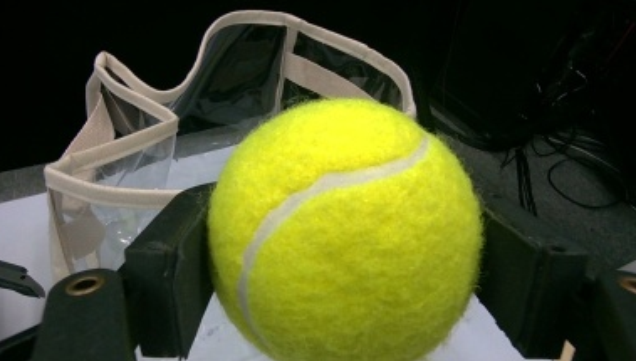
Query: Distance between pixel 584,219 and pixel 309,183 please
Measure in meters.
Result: approximately 1.619 meters
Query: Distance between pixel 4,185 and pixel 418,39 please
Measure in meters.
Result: approximately 1.578 meters
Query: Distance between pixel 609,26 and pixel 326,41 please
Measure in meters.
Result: approximately 1.646 meters
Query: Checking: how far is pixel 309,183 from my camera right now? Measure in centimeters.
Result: approximately 6.7 centimeters
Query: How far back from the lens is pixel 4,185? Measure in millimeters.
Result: approximately 1214 millimeters
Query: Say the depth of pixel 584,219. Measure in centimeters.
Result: approximately 135.1 centimeters
